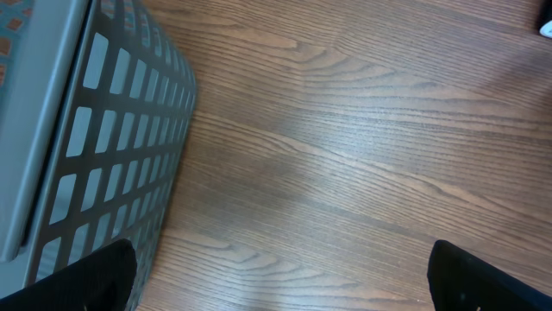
Looking down the gripper's axis, the fingertips are behind the grey plastic grid-walled basket @ 112,151 by 4 in.
The horizontal offset in the image from the tool tip to the grey plastic grid-walled basket @ 112,151 is 4 in to the left.
